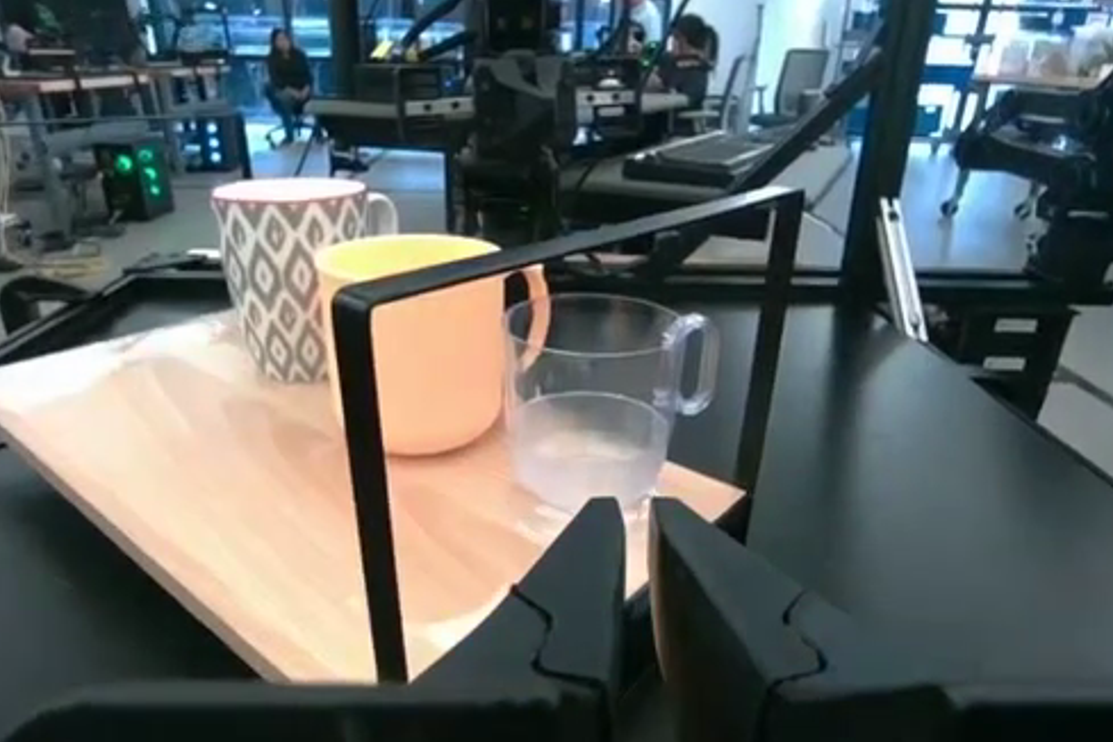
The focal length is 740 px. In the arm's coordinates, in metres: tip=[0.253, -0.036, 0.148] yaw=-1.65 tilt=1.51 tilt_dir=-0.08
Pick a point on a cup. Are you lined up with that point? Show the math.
Cup: at (287, 217)
Where the gripper would land if lowered straight down: below the picture
Offset right in the picture ≈ -0.159 m
Offset up in the picture ≈ 0.301 m
Picture right, in the arm's axes = (cos(yaw), sin(yaw)) = (cos(-1.65), sin(-1.65)) = (-0.079, -0.997)
Picture up, in the arm's axes = (-sin(yaw), cos(yaw)) = (0.997, -0.079)
Move = offset right × picture right + offset up × picture up = -0.159 × (-0.079, -0.997) + 0.301 × (0.997, -0.079) = (0.313, 0.135) m
New position = tip + move = (0.253, -0.036) + (0.313, 0.135) = (0.566, 0.099) m
Length of the move = √(0.313² + 0.135²) = 0.341 m
Lined up (within 0.02 m)? 0.341 ≥ 0.02, so no
